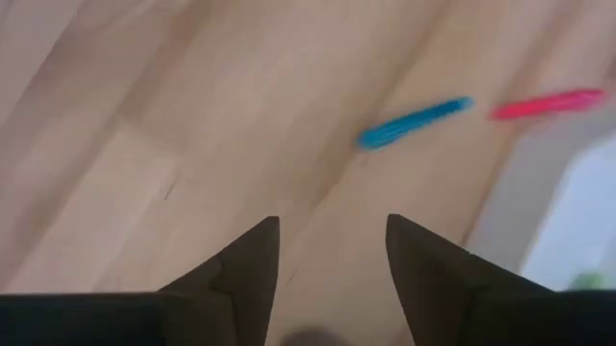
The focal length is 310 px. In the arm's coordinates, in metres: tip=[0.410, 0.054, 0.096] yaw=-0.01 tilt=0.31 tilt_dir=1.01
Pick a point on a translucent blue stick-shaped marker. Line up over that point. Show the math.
Translucent blue stick-shaped marker: pixel (390, 131)
Spot straight below the gripper: (295, 186)
Gap right in the image ≈ 0.066 m
Gap up in the image ≈ 0.038 m
Image right, in the arm's axes = (cos(yaw), sin(yaw)) = (cos(-0.01), sin(-0.01)) = (1.000, -0.010)
Image up, in the arm's axes = (-sin(yaw), cos(yaw)) = (0.010, 1.000)
Move = gap right * image right + gap up * image up = 0.066 * (1.000, -0.010) + 0.038 * (0.010, 1.000) = (0.066, 0.037) m
Target = tip + move = (0.410, 0.054) + (0.066, 0.037) = (0.476, 0.091) m
Length of the move = sqrt(0.066^2 + 0.037^2) = 0.076 m
Lined up to begin with (within 0.02 m)? 0.076 >= 0.02, so no
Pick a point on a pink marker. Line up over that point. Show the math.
Pink marker: pixel (578, 100)
Spot straight below the gripper: (295, 186)
Gap right in the image ≈ 0.221 m
Gap up in the image ≈ 0.063 m
Image right, in the arm's axes = (cos(yaw), sin(yaw)) = (cos(-0.01), sin(-0.01)) = (1.000, -0.010)
Image up, in the arm's axes = (-sin(yaw), cos(yaw)) = (0.010, 1.000)
Move = gap right * image right + gap up * image up = 0.221 * (1.000, -0.010) + 0.063 * (0.010, 1.000) = (0.222, 0.061) m
Target = tip + move = (0.410, 0.054) + (0.222, 0.061) = (0.632, 0.115) m
Length of the move = sqrt(0.222^2 + 0.061^2) = 0.230 m
Lined up to begin with (within 0.02 m)? 0.230 >= 0.02, so no
